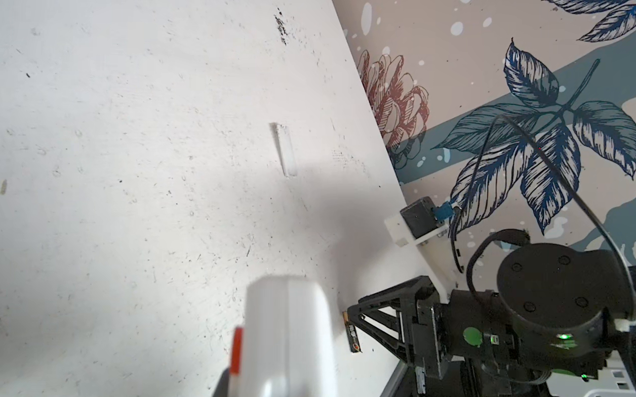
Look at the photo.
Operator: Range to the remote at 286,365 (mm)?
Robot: 60 millimetres.
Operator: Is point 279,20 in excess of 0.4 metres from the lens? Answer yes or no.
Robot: Yes.
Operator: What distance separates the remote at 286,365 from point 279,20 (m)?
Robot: 0.541 metres.
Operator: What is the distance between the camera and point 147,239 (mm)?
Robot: 230 millimetres.
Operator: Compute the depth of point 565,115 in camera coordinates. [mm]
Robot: 651 millimetres.
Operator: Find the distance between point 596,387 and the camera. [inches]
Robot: 15.5 inches.
